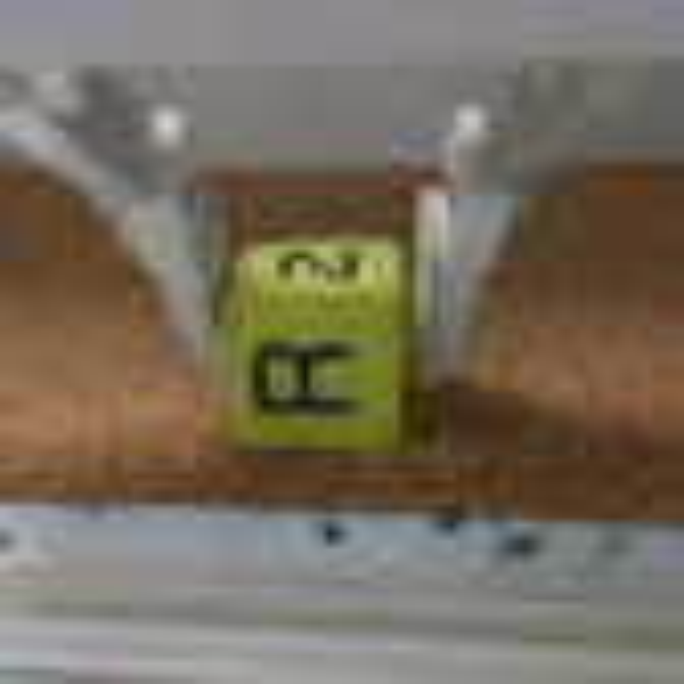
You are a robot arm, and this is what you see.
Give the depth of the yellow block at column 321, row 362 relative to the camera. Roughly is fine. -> 7 inches.
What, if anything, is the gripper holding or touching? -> A yellow-green lettered block
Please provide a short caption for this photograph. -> Gripper around a lettered block
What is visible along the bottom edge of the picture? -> It is a whitish, ridged strip with several dark spots on it.
